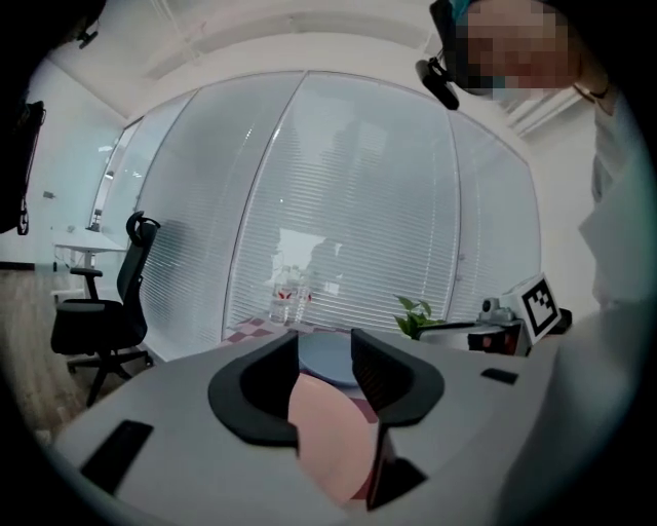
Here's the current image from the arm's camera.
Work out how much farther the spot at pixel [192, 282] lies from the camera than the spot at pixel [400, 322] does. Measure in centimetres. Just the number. 21.1
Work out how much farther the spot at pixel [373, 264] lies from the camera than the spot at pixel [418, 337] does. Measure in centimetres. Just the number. 50.6
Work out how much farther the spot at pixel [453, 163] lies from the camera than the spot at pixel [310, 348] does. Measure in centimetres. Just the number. 27.0
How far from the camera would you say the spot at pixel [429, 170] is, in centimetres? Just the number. 68.0
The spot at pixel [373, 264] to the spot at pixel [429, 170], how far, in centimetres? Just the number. 61.8
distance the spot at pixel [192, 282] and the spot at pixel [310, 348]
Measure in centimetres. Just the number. 72.0
